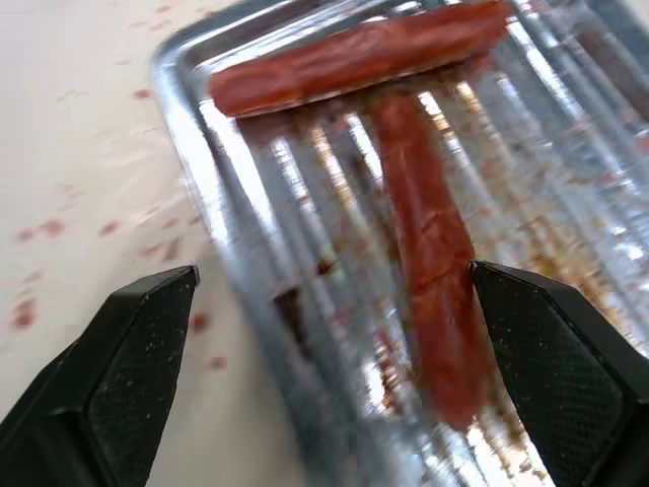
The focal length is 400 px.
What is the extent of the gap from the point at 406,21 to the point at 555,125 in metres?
0.058

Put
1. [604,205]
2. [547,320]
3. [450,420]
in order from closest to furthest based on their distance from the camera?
1. [547,320]
2. [450,420]
3. [604,205]

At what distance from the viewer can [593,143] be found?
0.125 meters

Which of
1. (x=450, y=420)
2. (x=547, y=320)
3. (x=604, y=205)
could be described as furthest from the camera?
(x=604, y=205)

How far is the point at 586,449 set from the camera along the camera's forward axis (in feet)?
0.204

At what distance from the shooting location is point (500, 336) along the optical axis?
87 mm

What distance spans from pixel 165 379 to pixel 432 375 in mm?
63

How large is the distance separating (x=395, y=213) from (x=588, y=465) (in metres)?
0.071

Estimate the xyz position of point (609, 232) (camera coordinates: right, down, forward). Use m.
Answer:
(0.087, -0.003, 0.117)

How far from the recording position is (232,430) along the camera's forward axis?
0.101 metres

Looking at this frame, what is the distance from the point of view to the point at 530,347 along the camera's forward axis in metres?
0.076

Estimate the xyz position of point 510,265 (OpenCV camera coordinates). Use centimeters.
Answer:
(5.6, 0.7, 11.6)

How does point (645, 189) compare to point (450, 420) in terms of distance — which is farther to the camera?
point (645, 189)

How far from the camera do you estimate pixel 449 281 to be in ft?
0.337

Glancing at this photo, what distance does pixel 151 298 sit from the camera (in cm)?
7.5

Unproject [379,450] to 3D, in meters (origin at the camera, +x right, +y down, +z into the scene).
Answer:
(0.016, 0.053, 0.101)

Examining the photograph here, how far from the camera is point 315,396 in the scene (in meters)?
0.103

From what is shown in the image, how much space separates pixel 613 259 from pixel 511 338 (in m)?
0.058

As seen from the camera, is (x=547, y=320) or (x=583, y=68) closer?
(x=547, y=320)

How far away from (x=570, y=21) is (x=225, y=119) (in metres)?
0.121

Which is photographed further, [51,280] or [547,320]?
[51,280]

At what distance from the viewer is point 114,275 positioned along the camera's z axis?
11.9 centimetres
